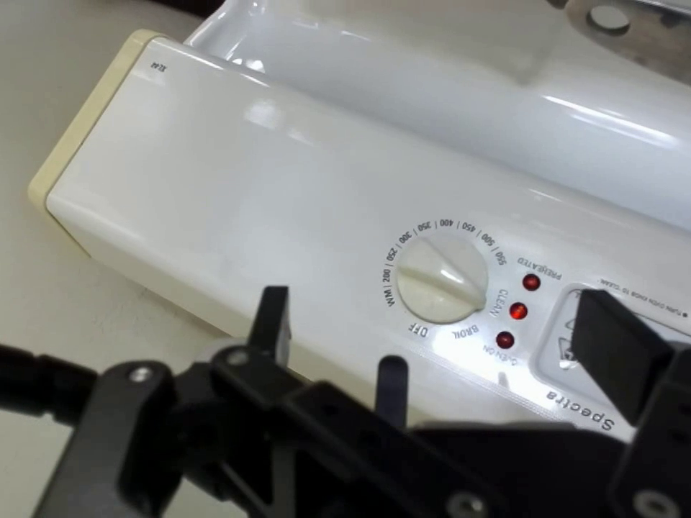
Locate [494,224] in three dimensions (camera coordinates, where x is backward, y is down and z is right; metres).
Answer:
(-0.307, -0.020, 0.086)

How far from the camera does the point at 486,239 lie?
12.03 inches

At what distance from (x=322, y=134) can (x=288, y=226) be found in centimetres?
6.7

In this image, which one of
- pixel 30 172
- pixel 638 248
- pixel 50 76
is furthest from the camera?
pixel 50 76

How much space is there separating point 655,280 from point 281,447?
0.259 meters

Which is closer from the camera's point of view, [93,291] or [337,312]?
[337,312]

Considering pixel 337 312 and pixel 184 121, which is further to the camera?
pixel 184 121

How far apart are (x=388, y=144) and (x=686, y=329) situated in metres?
0.193

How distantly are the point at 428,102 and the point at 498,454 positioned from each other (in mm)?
385

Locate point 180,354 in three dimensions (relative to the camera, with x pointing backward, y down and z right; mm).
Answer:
(-527, 96, -166)

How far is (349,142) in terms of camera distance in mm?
341

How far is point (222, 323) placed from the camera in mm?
370

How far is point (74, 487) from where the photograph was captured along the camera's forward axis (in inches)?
3.13

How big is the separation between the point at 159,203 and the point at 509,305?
9.19 inches

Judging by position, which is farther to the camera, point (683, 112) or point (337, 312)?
point (683, 112)

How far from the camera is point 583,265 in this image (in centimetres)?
29.2

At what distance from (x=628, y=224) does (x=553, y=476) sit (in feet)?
0.813

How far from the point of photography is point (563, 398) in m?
0.275

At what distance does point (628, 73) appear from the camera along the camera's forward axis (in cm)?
37.6

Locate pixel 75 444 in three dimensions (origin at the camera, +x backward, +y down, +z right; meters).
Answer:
(-0.088, 0.031, -0.046)

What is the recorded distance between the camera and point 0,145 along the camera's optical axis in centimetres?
70.1

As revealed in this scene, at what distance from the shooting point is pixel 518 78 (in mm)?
412

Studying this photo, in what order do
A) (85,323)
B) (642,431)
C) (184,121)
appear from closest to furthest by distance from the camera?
1. (642,431)
2. (184,121)
3. (85,323)
